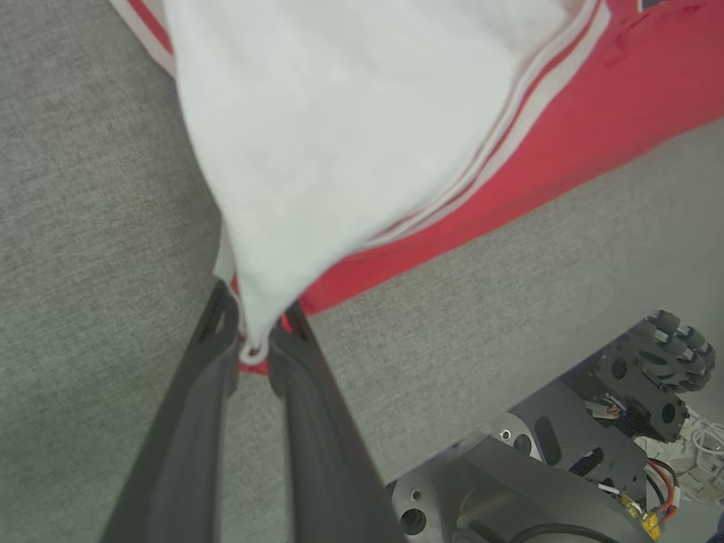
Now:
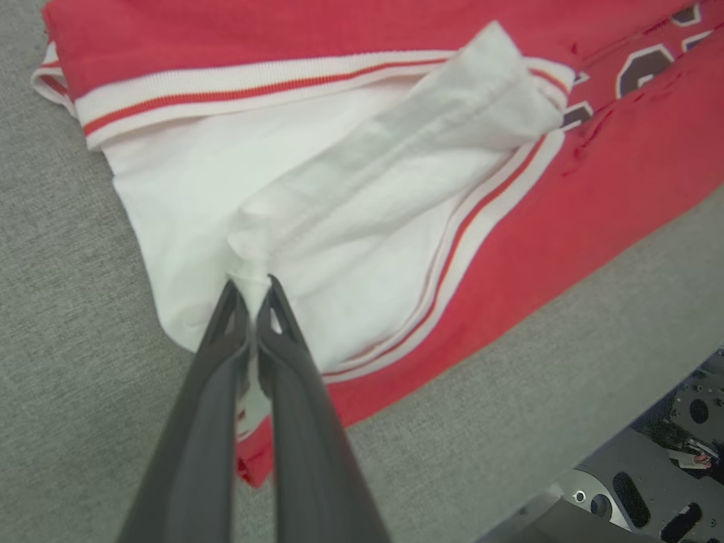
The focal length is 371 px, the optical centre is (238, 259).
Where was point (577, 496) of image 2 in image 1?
[503, 435]
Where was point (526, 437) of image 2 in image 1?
[500, 357]
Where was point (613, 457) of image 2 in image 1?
[541, 402]
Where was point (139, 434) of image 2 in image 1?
[107, 320]
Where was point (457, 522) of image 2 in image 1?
[424, 434]
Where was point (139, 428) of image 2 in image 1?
[108, 314]
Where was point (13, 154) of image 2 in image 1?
out of view
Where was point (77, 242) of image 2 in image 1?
[43, 84]
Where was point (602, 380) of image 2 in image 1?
[575, 310]
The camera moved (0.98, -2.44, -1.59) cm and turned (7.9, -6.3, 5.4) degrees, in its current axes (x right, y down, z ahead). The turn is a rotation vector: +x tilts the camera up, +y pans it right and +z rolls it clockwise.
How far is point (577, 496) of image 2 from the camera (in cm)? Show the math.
Match in image 1: (503, 435)
Lens distortion: too large to triangulate
Estimated depth ≈ 34.0 cm
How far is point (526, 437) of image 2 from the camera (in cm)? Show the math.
Match in image 1: (500, 357)
Lens distortion: too large to triangulate
Estimated depth ≈ 14.8 cm
